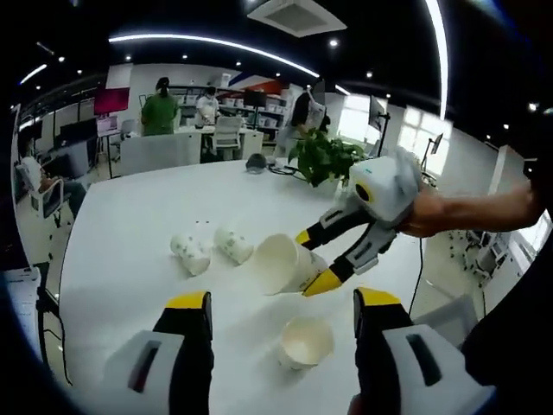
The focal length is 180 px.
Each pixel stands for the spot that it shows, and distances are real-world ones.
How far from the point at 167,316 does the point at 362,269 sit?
198mm

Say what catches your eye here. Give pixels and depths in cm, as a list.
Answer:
- upright cup (306, 342): 18.5 cm

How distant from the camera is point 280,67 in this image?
4236 millimetres

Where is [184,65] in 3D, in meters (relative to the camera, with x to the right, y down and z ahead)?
(-2.474, -3.643, 3.130)

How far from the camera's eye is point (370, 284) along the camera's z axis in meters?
0.415

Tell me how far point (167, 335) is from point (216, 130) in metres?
3.008

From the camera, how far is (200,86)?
363.1 centimetres

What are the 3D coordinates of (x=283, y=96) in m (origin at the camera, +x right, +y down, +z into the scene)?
(0.101, -3.620, 5.203)

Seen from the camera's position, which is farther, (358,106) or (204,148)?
(358,106)

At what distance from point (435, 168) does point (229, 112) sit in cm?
586.1

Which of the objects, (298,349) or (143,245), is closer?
(298,349)

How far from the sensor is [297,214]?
2.245 ft

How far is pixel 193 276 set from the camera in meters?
0.355

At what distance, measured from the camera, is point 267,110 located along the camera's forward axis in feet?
16.163

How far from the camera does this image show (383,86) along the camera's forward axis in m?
3.723

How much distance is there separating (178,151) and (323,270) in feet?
3.386

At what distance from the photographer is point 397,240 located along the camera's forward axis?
2.070 ft

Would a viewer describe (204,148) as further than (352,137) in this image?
No
